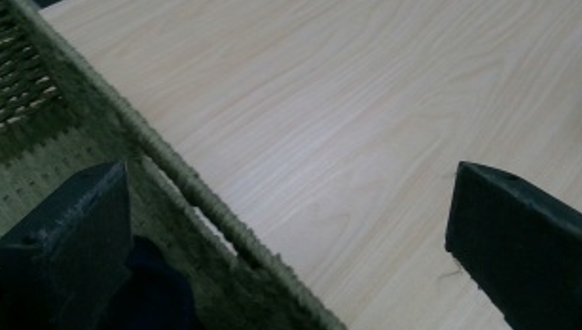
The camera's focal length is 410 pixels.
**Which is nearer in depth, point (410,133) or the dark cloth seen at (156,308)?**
The dark cloth seen at (156,308).

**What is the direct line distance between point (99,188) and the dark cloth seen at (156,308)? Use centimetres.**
14 cm.

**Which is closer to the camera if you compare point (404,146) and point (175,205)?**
Point (175,205).

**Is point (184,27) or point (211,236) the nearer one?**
Point (211,236).

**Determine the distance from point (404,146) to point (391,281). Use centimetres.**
11 cm.

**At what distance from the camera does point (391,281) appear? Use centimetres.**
27 cm.

